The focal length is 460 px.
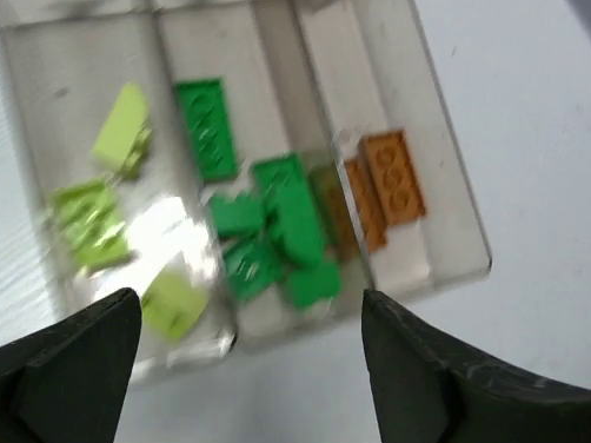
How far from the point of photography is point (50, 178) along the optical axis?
26.8cm

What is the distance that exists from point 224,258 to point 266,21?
0.556 ft

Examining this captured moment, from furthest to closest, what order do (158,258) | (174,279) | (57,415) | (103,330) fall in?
(158,258) → (174,279) → (103,330) → (57,415)

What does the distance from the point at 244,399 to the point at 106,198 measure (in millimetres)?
146

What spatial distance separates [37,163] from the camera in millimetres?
268

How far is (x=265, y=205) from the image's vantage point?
10.46 inches

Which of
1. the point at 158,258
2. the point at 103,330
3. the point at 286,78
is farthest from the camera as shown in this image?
the point at 286,78

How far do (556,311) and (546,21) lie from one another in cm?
23.9

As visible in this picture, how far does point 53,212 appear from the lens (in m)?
0.24

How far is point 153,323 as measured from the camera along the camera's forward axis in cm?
25.5

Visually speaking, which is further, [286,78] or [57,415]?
[286,78]

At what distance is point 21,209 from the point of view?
0.857 ft

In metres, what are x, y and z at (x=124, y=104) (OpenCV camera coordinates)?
(-0.096, -0.065, 0.256)

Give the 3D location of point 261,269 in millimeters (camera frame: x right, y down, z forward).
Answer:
(-20, 28, 271)

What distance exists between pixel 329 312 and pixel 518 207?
174mm

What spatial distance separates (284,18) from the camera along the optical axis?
286 mm

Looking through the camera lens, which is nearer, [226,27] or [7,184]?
[7,184]

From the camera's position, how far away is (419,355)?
91mm

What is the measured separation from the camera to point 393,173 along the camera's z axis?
0.33 m

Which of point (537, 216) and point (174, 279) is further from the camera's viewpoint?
point (537, 216)

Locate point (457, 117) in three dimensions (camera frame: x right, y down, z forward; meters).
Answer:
(0.122, -0.078, 0.362)

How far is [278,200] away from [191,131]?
7.7cm

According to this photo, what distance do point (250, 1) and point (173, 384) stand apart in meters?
0.26
